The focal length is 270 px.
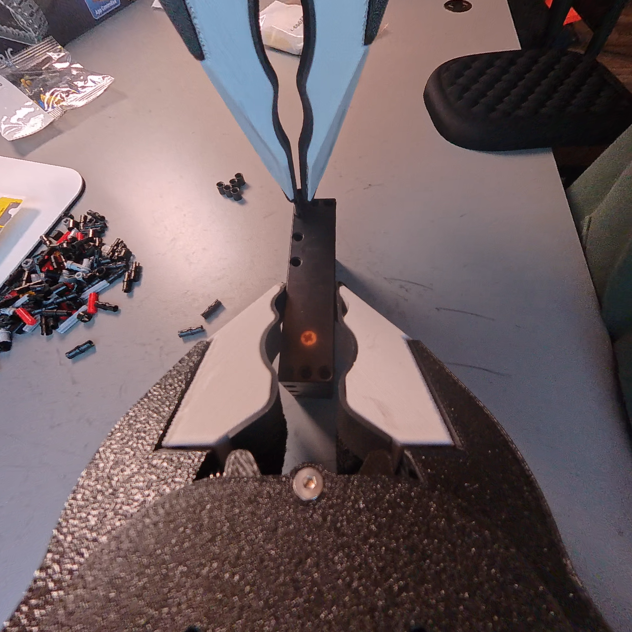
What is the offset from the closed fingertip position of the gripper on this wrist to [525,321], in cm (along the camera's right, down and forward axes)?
(13.9, 1.8, 2.3)

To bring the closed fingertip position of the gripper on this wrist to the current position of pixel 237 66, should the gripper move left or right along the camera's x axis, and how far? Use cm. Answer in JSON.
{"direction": "left", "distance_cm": 2.8}

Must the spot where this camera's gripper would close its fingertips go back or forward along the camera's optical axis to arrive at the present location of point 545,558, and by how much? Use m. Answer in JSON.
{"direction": "back", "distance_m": 0.107}

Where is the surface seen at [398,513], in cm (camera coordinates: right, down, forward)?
(1.5, 3.6, 4.8)

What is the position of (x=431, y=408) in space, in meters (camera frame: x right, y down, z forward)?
(0.031, 0.025, 0.072)

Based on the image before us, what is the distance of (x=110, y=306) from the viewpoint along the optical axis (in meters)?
0.19

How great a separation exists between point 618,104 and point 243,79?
33.8 cm

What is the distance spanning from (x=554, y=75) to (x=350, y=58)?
0.29 meters

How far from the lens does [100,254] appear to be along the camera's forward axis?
0.21 meters

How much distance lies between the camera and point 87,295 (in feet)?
0.64

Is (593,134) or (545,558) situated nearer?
(545,558)

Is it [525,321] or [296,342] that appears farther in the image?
[525,321]

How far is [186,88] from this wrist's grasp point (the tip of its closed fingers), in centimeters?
32.6

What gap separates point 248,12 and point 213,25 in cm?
1.2

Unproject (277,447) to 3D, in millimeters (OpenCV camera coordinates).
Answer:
(-22, 75, 151)

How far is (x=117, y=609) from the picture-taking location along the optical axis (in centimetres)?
3.8

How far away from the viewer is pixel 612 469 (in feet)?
0.46

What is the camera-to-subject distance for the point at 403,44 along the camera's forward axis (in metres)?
0.32

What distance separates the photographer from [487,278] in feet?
0.62

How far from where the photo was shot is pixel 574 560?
0.13 m

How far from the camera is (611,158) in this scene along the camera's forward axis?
0.655 feet

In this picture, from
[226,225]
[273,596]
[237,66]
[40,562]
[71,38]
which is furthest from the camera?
[71,38]

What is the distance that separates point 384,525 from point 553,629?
0.079 ft

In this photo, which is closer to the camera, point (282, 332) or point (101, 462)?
point (101, 462)

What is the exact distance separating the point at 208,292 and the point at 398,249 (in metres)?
0.15

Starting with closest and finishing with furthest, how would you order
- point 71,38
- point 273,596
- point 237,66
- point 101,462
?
point 273,596, point 101,462, point 237,66, point 71,38

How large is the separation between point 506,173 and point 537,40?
0.88m
